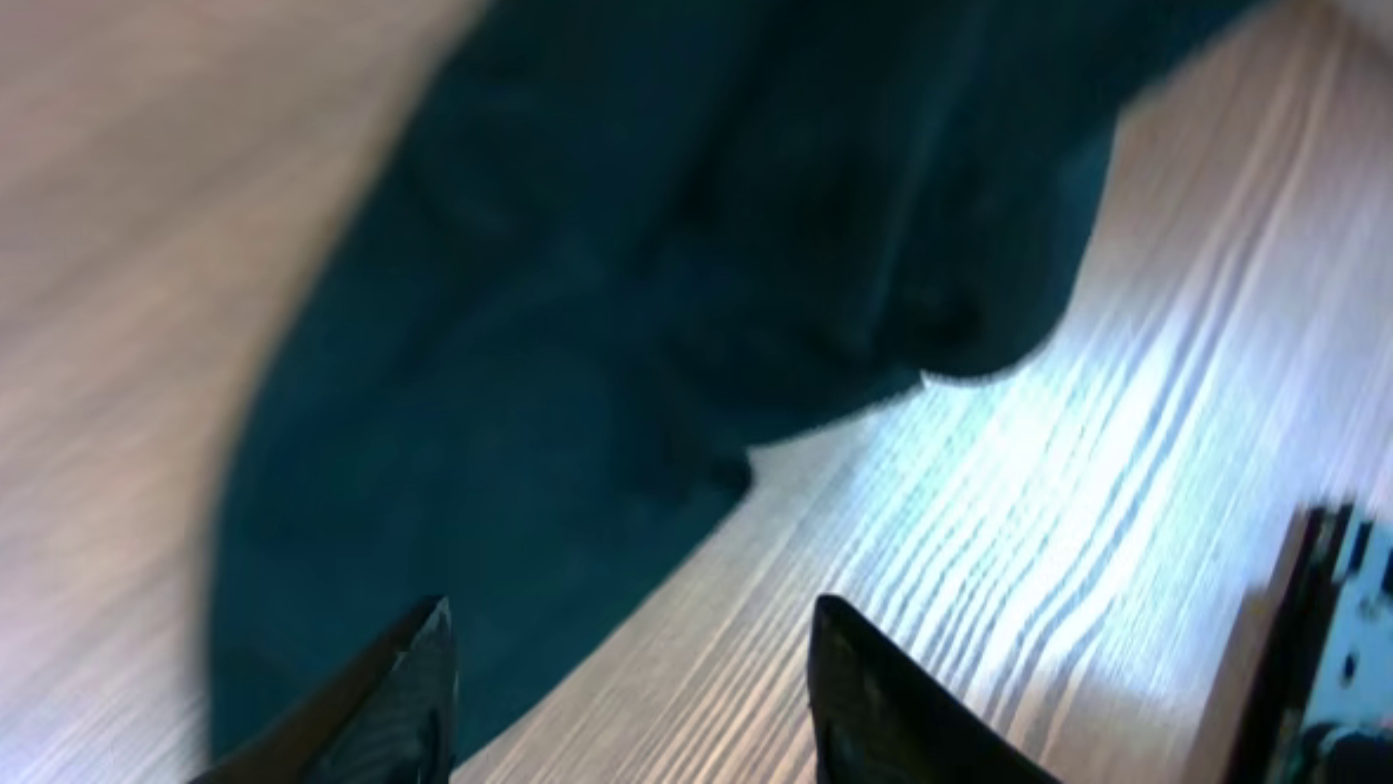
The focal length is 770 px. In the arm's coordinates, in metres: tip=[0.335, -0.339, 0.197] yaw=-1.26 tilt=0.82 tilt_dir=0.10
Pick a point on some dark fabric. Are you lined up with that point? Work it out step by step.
Dark fabric: pixel (728, 204)
Where the gripper would land, going straight down: (508, 628)
Error right in the picture ≈ 0.084 m
Error up in the picture ≈ 0.180 m
Picture right, in the arm's axes = (cos(yaw), sin(yaw)) = (cos(-1.26), sin(-1.26)) = (0.306, -0.952)
Picture up, in the arm's axes = (-sin(yaw), cos(yaw)) = (0.952, 0.306)
Move = error right × picture right + error up × picture up = 0.084 × (0.306, -0.952) + 0.180 × (0.952, 0.306) = (0.197, -0.025) m
Target = tip + move = (0.335, -0.339) + (0.197, -0.025) = (0.532, -0.364) m
Distance to move = √(0.197² + (-0.025)²) = 0.199 m
Lined up (within 0.02 m)? 0.199 ≥ 0.02, so no
